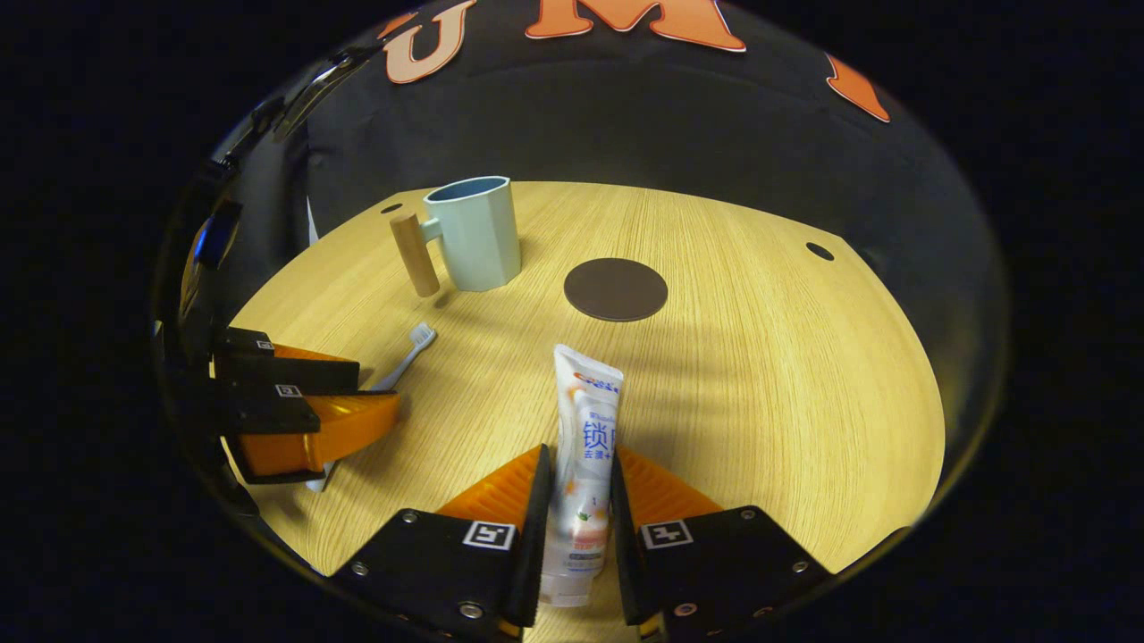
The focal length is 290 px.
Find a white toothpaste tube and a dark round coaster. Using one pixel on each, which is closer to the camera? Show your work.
White toothpaste tube: pixel (587, 420), depth ≈ 12.6 cm
Dark round coaster: pixel (615, 288), depth ≈ 23.7 cm
Compare the depths: 12.6 < 23.7
Closer: white toothpaste tube
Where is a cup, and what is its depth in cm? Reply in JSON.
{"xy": [478, 232], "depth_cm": 19.9}
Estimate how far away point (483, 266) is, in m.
0.224
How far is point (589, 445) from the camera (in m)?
0.119
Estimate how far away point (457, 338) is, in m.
0.204
